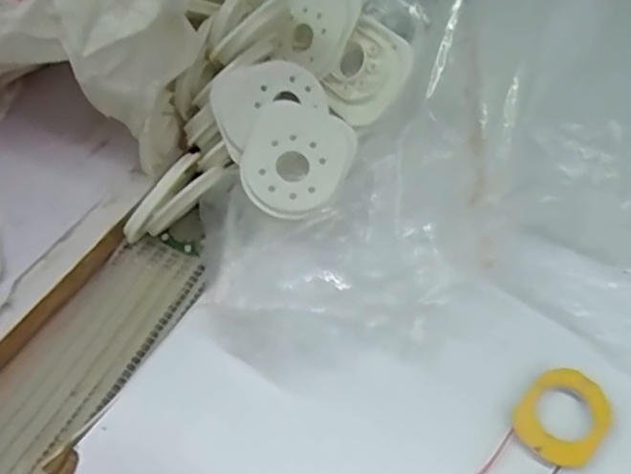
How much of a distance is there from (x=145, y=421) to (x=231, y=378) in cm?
4.0

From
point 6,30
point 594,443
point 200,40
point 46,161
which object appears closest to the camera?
point 594,443

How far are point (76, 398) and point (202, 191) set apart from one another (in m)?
0.116

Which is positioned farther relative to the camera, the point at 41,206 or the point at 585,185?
the point at 41,206

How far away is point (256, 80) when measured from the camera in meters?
0.303

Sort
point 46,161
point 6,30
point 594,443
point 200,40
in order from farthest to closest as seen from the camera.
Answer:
1. point 46,161
2. point 200,40
3. point 6,30
4. point 594,443

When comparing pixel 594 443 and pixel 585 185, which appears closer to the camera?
pixel 594 443

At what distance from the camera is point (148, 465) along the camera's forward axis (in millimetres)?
251

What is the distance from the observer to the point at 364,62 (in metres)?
0.325

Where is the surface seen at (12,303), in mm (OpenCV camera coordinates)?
(-148, 32, 307)

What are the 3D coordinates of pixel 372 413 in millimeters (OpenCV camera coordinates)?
(23, 71, 254)

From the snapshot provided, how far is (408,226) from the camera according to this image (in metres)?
0.285

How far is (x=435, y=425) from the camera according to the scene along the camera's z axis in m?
0.252

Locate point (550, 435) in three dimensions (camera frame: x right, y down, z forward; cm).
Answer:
(9.1, 7.7, 24.3)

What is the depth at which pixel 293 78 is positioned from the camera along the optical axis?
0.310 metres

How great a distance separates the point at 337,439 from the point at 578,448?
9.3 centimetres

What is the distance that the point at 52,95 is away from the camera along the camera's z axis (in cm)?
37.5

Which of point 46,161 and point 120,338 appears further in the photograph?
point 46,161

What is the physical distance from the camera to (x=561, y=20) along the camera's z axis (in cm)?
35.5

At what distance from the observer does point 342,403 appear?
25.5 cm

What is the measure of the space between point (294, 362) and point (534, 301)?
0.109 meters

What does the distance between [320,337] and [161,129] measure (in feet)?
0.449

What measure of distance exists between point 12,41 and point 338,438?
8.66 inches
